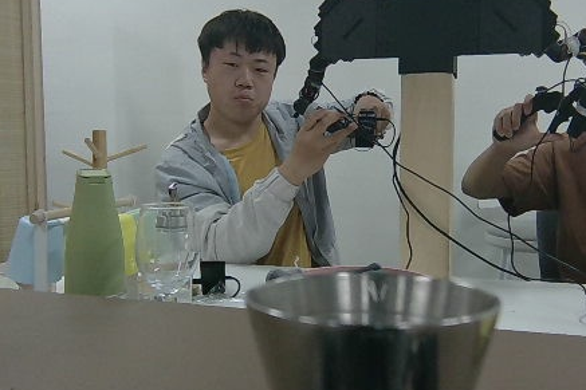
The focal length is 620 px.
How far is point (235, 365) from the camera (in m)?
0.470
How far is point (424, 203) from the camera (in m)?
1.162
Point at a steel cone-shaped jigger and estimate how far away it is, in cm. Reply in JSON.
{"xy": [372, 355], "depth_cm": 22.1}
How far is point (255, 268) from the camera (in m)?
1.313
